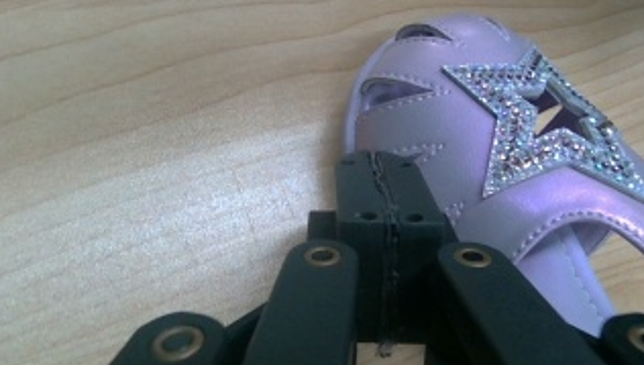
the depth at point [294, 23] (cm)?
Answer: 14.7 centimetres
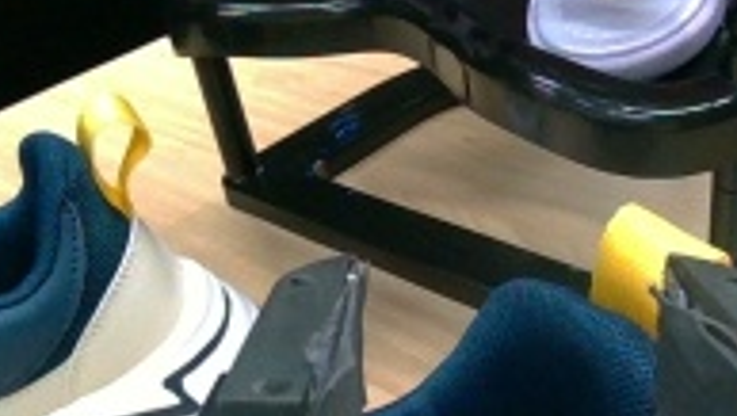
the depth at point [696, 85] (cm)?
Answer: 20.2 centimetres
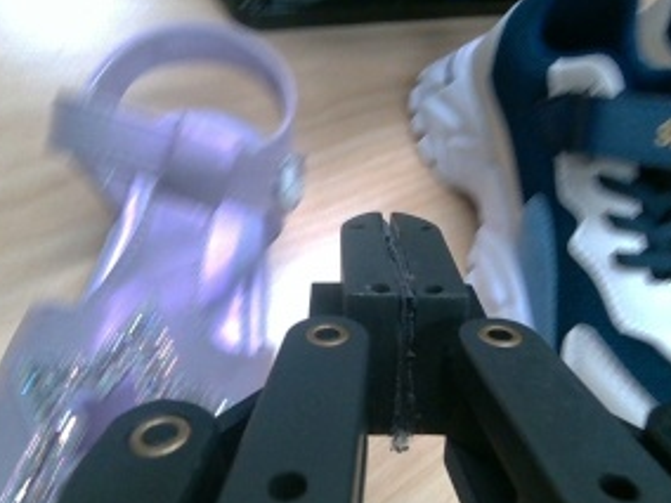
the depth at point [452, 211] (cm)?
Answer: 24.4 centimetres
